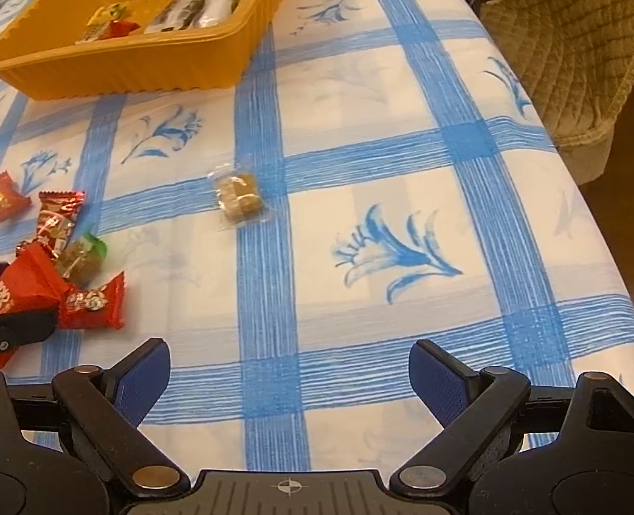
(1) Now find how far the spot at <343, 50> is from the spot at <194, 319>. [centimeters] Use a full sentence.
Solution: The segment joining the spot at <194, 319> and the spot at <343, 50> has a length of 20.8 cm.
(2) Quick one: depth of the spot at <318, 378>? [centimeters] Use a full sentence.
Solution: The image puts the spot at <318, 378> at a depth of 19.1 cm.
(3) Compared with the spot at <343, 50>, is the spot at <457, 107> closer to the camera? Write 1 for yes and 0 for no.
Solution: 1
